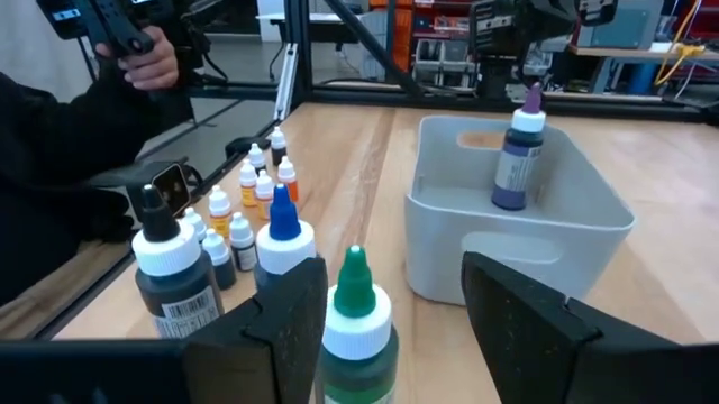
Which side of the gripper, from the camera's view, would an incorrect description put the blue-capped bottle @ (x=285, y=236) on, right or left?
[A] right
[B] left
A

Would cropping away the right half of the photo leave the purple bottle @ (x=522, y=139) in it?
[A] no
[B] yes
A

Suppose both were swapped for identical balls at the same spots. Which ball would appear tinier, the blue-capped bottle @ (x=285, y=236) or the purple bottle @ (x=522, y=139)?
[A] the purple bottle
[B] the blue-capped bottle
A

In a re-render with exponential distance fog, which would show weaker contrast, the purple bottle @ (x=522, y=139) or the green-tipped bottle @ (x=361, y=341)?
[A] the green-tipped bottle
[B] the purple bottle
B

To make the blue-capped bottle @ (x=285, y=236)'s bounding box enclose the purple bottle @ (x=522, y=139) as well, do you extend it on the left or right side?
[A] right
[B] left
A

